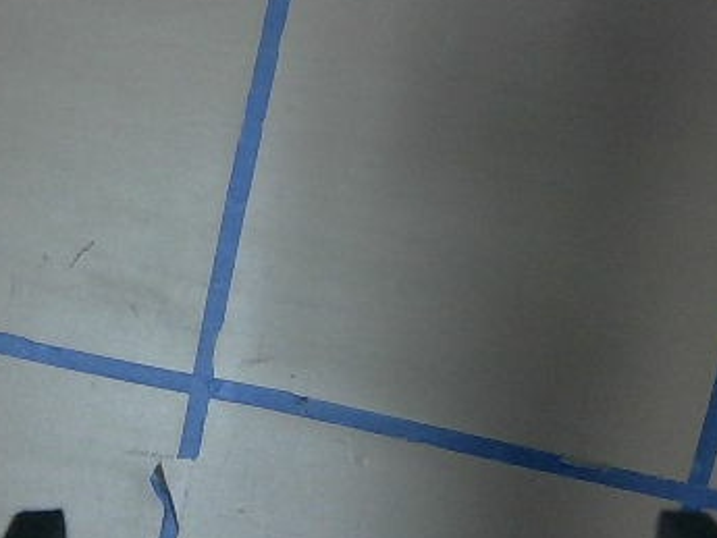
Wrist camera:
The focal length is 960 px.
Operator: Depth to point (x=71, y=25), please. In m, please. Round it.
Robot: Maybe 0.44 m.
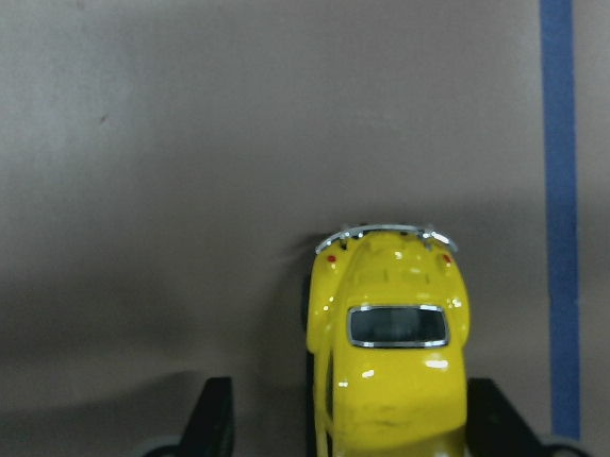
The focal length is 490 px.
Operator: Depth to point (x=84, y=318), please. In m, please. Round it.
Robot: Maybe 0.16 m.
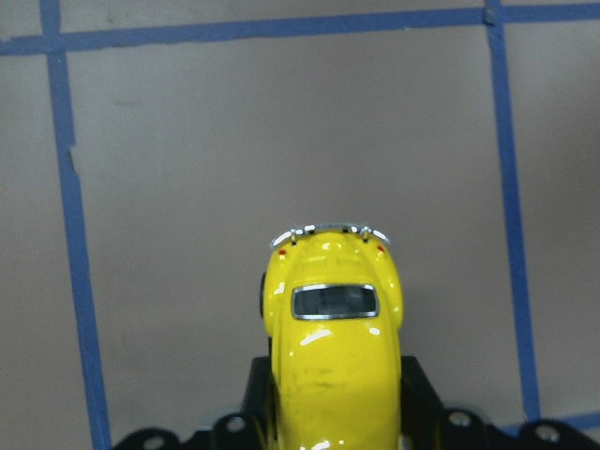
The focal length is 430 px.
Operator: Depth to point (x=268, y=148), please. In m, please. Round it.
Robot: Maybe 0.24 m.
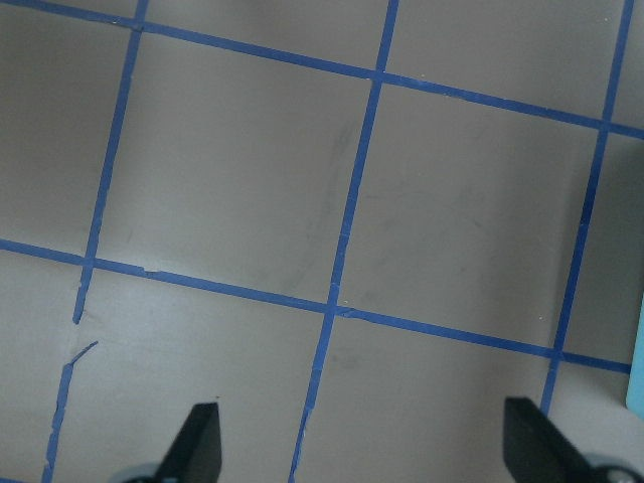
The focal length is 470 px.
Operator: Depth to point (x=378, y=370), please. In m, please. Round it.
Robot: Maybe 0.47 m.
